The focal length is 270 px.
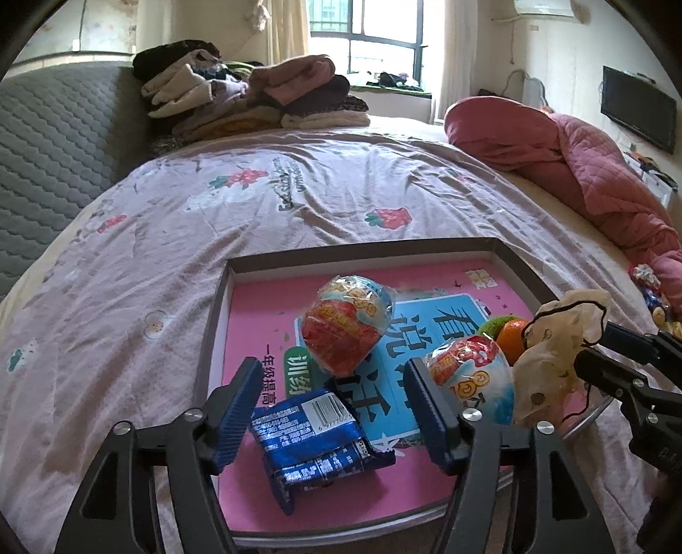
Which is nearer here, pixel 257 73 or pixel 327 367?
pixel 327 367

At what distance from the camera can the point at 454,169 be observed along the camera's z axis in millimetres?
540

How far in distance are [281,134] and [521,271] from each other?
2.453 feet

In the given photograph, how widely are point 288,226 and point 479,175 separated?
0.47 metres

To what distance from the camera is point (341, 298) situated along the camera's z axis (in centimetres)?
16.8

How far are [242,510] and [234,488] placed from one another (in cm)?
1.5

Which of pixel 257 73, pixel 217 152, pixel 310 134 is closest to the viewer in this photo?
pixel 217 152

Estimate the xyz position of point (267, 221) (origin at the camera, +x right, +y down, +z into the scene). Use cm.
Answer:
(-9.8, -7.5, 34.1)

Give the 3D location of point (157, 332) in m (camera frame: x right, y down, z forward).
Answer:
(-0.164, 0.047, 0.193)

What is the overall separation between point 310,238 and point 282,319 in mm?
128

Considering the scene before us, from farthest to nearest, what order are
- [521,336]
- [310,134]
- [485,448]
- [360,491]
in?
[310,134]
[521,336]
[360,491]
[485,448]

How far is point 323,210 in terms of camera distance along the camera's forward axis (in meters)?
0.36

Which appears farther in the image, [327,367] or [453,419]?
[327,367]

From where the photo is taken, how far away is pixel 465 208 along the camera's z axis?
0.40m

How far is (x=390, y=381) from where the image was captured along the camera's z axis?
0.17m

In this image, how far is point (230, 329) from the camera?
205 millimetres

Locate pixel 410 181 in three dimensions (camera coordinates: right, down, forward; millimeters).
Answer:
(130, -180, 465)

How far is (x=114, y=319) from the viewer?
196 millimetres

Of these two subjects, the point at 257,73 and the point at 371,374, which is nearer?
the point at 371,374

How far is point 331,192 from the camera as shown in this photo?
1.357 ft

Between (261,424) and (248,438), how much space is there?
0.03m

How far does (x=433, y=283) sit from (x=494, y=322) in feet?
0.26

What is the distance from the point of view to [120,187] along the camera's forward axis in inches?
19.37
